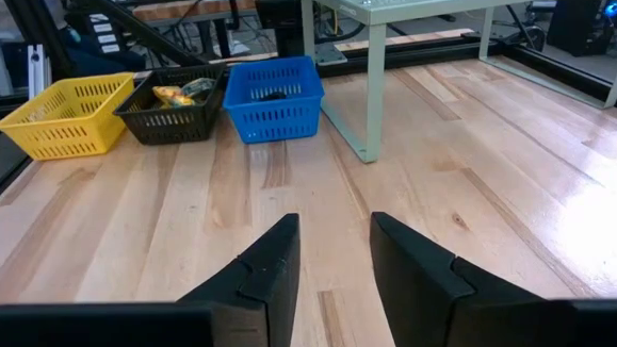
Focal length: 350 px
Q: What's the range from the camera to the black basket at column 167, row 117? I need it in mm. A rough figure will do.
A: 408 mm.
Q: Report the point-to-point distance between the black basket at column 167, row 117 and the point at column 404, row 336. I need it in mm. A rough figure will do.
A: 389 mm.
Q: Depth reading at the point at column 458, row 200? I need it in mm. A rough figure will do.
A: 309 mm.
